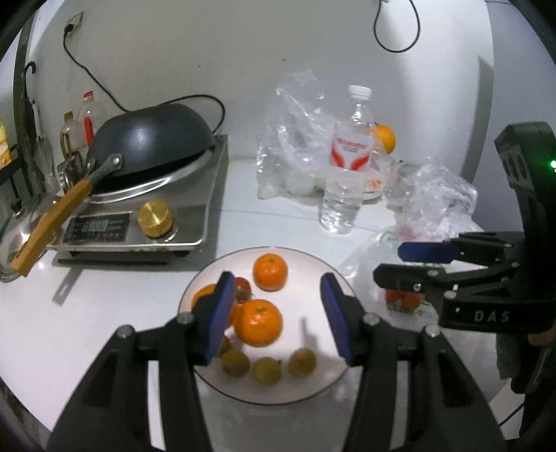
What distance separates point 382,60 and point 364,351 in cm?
72.1

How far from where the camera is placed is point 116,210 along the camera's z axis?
0.23m

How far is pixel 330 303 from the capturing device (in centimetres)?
10.0

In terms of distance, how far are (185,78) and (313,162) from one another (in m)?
0.44

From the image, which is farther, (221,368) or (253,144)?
(253,144)

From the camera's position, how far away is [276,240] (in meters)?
0.32

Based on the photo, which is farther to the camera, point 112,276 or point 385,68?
point 385,68

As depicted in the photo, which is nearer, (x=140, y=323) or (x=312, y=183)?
(x=140, y=323)

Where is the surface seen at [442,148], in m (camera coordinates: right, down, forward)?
(0.649, -0.302, 0.623)

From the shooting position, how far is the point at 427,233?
0.885ft

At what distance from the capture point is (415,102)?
52.2 centimetres

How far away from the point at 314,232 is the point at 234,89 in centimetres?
44.1

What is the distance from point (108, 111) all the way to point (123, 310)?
0.62m

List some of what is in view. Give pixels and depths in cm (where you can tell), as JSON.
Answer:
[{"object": "tomato", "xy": [242, 286], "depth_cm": 21.2}, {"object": "water bottle", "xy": [344, 180]}, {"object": "black wok", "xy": [151, 138], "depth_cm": 29.2}, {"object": "white plate", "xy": [309, 296], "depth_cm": 23.3}, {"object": "cooker", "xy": [186, 222], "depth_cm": 22.8}]

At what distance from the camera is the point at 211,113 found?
0.52m

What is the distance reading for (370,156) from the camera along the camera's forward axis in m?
0.26

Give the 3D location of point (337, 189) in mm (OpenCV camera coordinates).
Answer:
(87, -53, 299)

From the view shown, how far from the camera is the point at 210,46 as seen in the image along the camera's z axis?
0.40 m
